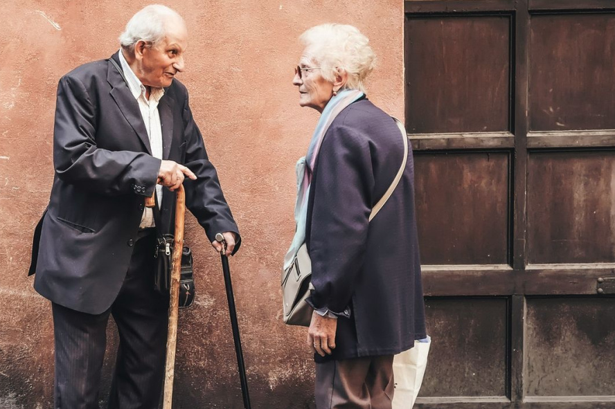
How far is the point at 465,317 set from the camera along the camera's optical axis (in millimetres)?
3841

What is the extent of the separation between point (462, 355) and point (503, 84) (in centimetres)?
135

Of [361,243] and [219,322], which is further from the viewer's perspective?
[219,322]

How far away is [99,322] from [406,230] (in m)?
1.27

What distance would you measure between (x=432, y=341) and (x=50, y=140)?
6.82ft

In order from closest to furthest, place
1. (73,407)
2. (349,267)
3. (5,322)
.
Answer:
(349,267)
(73,407)
(5,322)

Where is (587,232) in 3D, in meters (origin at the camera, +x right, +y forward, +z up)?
(1.36, 3.78, -0.13)

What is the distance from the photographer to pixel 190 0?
140 inches

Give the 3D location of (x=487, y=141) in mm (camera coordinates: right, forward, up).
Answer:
(864, 3725, 302)

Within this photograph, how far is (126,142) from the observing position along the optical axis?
2.99 metres

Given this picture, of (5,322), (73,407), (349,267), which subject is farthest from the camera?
(5,322)

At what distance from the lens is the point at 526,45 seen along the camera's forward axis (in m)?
3.69

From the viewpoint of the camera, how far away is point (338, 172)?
8.28ft

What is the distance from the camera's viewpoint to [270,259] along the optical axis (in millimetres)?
3683

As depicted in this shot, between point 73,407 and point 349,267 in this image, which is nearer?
point 349,267

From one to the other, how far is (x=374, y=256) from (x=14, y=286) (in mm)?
1920

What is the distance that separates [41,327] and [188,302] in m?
0.92

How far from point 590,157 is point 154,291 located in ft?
7.05

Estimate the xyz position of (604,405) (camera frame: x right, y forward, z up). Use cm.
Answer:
(147, 385, -100)

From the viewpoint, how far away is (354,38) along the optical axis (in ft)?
8.94

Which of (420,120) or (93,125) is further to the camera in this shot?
(420,120)

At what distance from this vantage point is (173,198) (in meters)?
3.15

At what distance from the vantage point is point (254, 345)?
12.2 feet
